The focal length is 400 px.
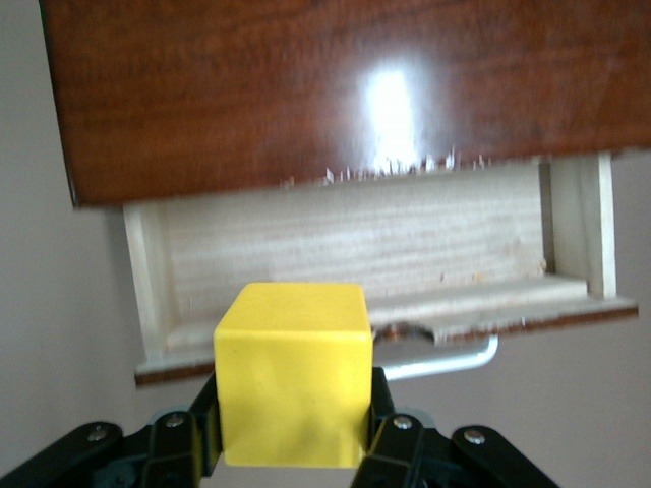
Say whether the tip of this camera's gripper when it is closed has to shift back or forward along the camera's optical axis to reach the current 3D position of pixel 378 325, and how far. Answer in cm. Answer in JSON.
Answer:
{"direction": "forward", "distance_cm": 11.0}

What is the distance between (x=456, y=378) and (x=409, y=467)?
39.5cm

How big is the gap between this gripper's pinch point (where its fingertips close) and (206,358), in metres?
0.10

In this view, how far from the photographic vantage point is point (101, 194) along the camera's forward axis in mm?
205

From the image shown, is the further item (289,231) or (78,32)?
(289,231)

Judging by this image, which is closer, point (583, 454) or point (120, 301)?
point (120, 301)

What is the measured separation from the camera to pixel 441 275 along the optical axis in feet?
1.04

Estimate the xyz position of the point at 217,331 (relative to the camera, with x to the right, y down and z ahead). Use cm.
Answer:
(-3.5, 2.8, 12.5)

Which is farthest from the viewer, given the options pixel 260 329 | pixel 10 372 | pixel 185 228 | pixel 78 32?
pixel 10 372

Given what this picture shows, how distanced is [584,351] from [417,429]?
1.502 ft

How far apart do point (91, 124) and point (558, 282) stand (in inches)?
12.96

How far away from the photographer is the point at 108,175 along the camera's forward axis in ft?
0.67

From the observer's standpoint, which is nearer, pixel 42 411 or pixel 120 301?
pixel 120 301

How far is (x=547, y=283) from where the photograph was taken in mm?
301

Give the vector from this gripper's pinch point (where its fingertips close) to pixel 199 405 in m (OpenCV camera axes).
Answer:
(-0.031, -0.008, -0.037)

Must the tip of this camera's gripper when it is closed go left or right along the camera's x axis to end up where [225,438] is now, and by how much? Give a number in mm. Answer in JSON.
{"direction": "left", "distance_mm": 24}

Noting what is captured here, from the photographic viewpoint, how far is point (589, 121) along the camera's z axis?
0.23 m

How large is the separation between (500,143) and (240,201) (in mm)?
184

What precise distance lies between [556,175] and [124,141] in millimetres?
310

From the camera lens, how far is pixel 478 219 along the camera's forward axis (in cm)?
31.9

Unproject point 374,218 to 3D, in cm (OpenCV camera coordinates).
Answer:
(3.7, -2.2, 31.0)

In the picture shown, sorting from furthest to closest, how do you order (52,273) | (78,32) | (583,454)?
1. (583,454)
2. (52,273)
3. (78,32)

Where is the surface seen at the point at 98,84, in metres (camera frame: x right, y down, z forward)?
(-0.119, -0.083, 0.202)

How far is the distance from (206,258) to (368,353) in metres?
0.20

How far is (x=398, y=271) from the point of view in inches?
12.35

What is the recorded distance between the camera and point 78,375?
16.02 inches

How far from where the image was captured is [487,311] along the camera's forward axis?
27.4 centimetres
